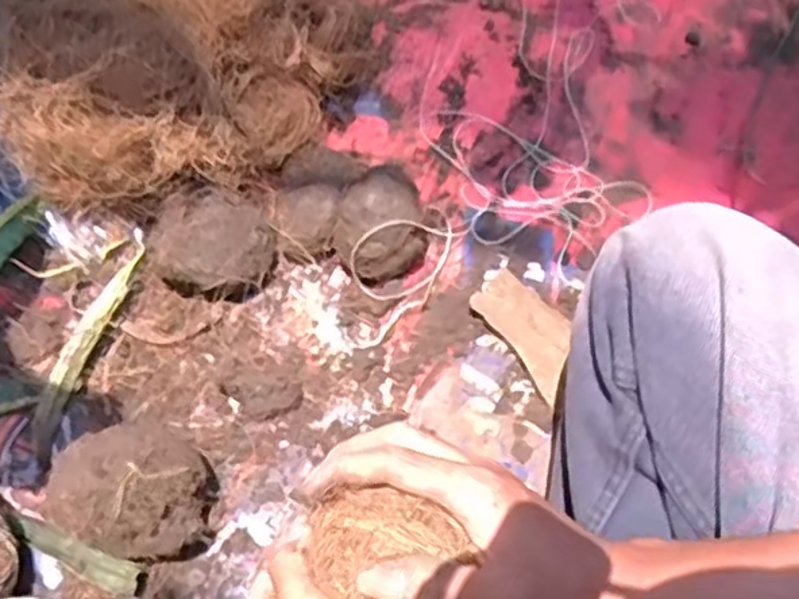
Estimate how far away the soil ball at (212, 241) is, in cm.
63.5
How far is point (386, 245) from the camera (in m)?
0.607
